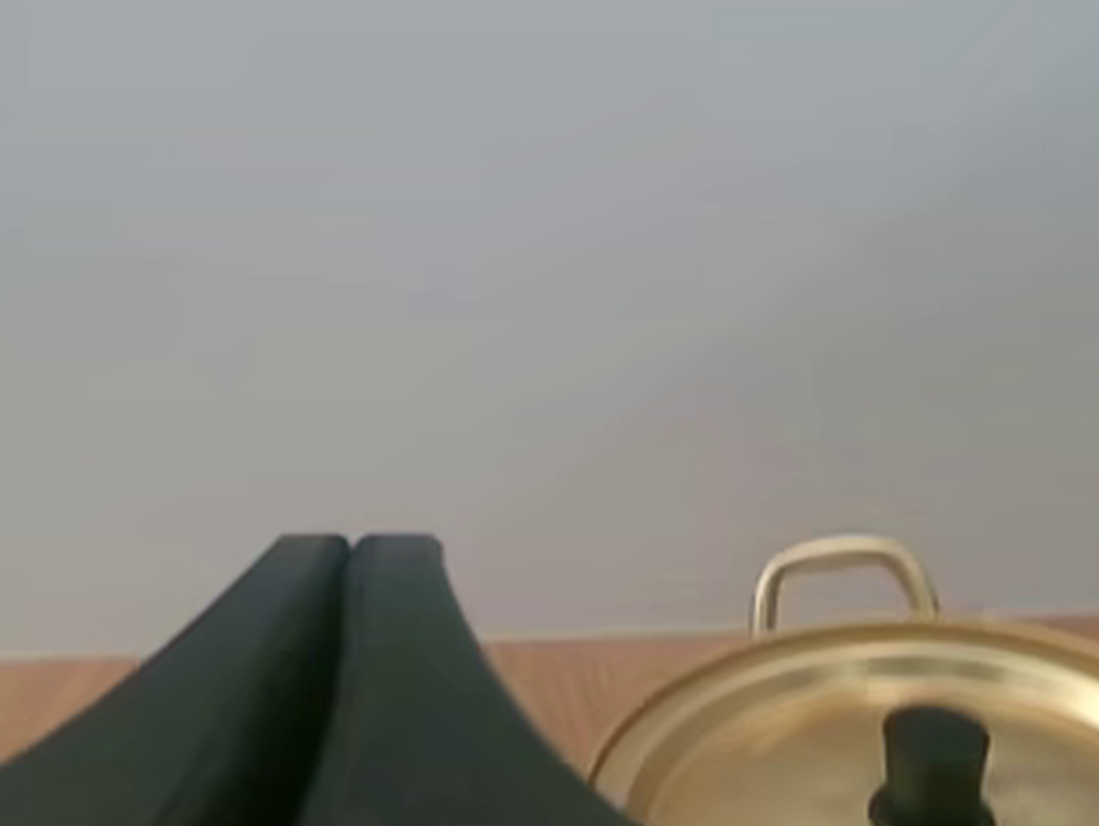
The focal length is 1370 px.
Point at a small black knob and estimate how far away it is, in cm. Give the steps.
Location: (932, 810)
Edge pixels: (883, 784), (981, 784)
Size in the image = 981 − 883 = 98 px
Actual size ≈ 2.1 cm
Depth = focal length × actual size ÷ size in the image = 1370 × 2.1 ÷ 98 = 29.4 cm
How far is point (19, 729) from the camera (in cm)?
49.8
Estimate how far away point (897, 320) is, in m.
0.481
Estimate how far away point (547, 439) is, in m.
0.503
